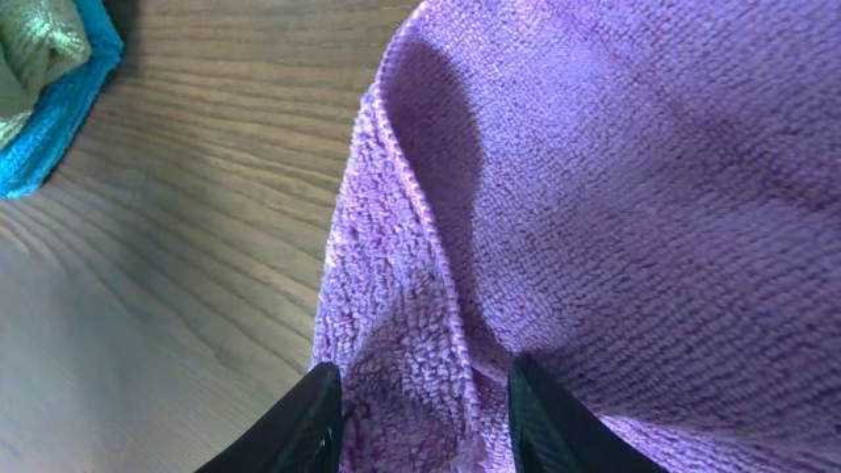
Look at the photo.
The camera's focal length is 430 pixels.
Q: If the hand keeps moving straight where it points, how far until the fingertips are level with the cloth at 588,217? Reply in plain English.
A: Close to 19 millimetres.
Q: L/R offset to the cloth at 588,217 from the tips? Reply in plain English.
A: 39 millimetres right, roughly.
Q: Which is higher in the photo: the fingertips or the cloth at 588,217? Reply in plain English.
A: In the photo, the cloth at 588,217 appears higher than the fingertips.
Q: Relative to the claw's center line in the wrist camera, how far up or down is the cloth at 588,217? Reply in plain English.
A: That's 34 millimetres up, gripper frame.
